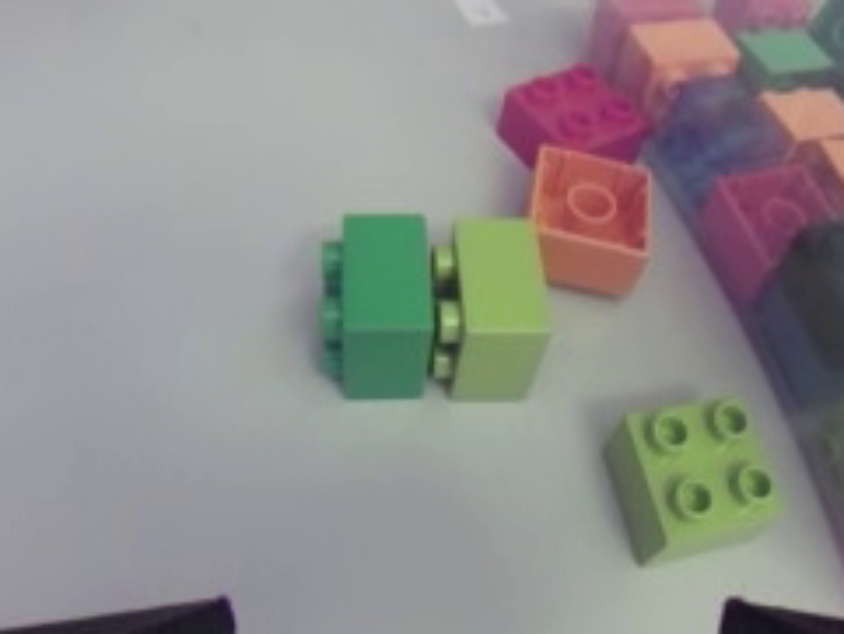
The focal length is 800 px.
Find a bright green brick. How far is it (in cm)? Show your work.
Location: (695, 485)
Opposite edges: (671, 408), (714, 549)
Apparent size = √((714 − 671)² + (549 − 408)²) = 147 px
Physical size ≈ 3.3 cm
Depth = focal length × physical size ÷ apparent size = 800 × 3.3 ÷ 147 = 18.0 cm
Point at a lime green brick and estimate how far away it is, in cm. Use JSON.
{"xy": [492, 338], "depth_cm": 17.0}
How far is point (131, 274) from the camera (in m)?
0.196
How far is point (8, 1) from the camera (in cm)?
24.5
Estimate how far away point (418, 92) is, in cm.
24.2
